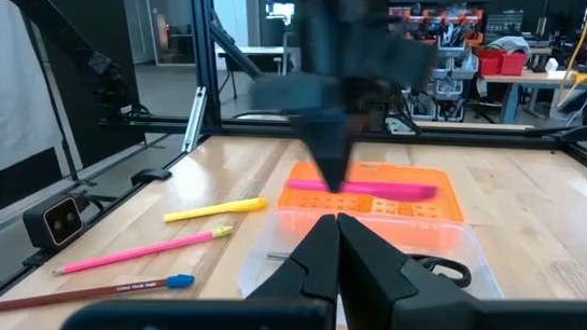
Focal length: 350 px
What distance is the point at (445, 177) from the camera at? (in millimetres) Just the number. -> 484
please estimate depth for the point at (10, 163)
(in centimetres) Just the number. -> 211.8
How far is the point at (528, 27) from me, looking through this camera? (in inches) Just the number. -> 139.3
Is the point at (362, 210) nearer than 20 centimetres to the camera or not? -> no
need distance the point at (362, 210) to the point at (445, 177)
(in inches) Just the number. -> 5.4
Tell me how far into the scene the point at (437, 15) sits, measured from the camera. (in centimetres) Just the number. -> 213.9
